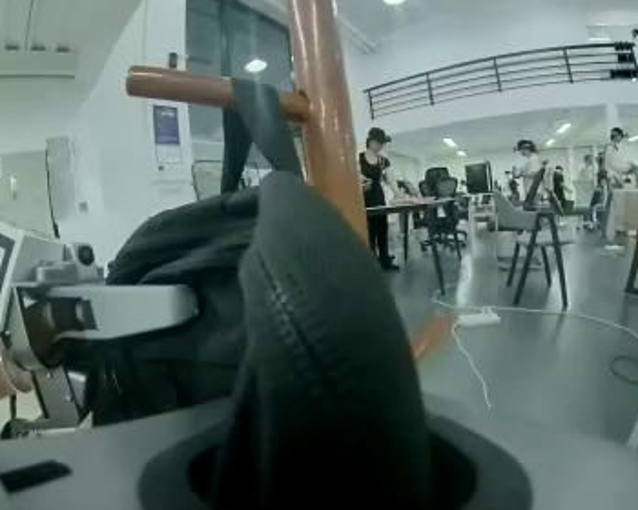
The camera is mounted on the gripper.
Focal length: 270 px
> Depth reading at the surface at (217, 142)? [m] Reply in plain English.
That's 3.55 m.
> For my depth test, please say which of the surface at (567, 336) and the surface at (480, 84) is the farther object. Reply in plain English.
The surface at (480, 84) is more distant.
> Distance of the surface at (139, 214) from camera < 4.4 m?
yes
